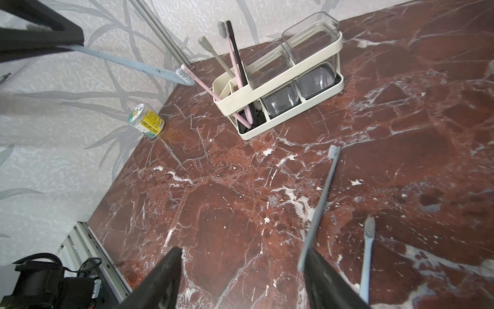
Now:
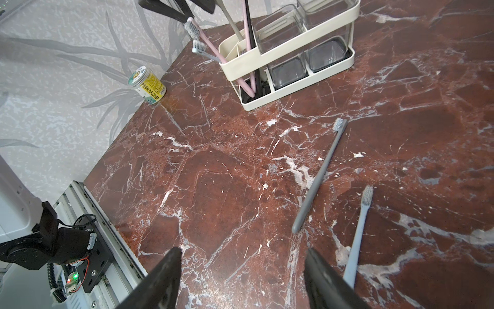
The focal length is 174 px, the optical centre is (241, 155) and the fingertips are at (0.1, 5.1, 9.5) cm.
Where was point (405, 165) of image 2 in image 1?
[404, 191]
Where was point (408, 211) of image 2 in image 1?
[414, 241]
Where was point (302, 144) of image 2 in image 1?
[300, 174]
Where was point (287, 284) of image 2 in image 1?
out of view
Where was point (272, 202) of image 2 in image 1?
[275, 237]
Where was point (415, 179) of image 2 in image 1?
[415, 207]
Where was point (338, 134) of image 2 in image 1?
[333, 161]
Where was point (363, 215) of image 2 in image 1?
[368, 248]
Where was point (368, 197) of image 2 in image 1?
[371, 229]
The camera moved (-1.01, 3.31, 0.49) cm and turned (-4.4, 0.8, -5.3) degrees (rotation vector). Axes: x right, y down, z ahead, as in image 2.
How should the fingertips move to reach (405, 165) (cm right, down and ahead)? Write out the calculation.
Match in image 1: (404, 191)
Lens distortion: small
With the camera's turn undone = (404, 191) rotated by (4.4, -0.8, 5.3) degrees = (394, 191)
Parallax in y = 191 - 165 = 26 px
Pixels from centre = 191 - 155 = 36 px
Depth = (focal length * move down - pixels from centre * move ahead) / parallax = (174 * 3.31 - 36 * 0.49) / 26 = (575.94 - 17.64) / 26 = 558.3 / 26 = 21.5 cm
Right of the camera ≈ 20.4 cm
Down from the camera ≈ 1.1 cm
From the fingertips = (right, down, depth) - fingertips = (20.4, 1.1, 21.5) - (0.1, 5.1, 9.5) = (20.3, -4.0, 12.0) cm
Between the fingers? no
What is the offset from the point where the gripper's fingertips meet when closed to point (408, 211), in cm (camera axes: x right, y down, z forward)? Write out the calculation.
Match in image 1: (414, 241)
Lens distortion: small
With the camera's turn undone = (414, 241) rotated by (4.4, -0.8, 5.3) degrees = (395, 238)
Parallax in y = 238 - 211 = 27 px
Pixels from centre = 238 - 155 = 83 px
Depth = (focal length * move down - pixels from centre * move ahead) / parallax = (174 * 3.31 - 83 * 0.49) / 27 = (575.94 - 40.67) / 27 = 535.27 / 27 = 19.8 cm
Right of the camera ≈ 19.2 cm
Down from the camera ≈ 5.9 cm
From the fingertips = (right, down, depth) - fingertips = (19.2, 5.9, 19.8) - (0.1, 5.1, 9.5) = (19.1, 0.8, 10.3) cm
Between the fingers? no
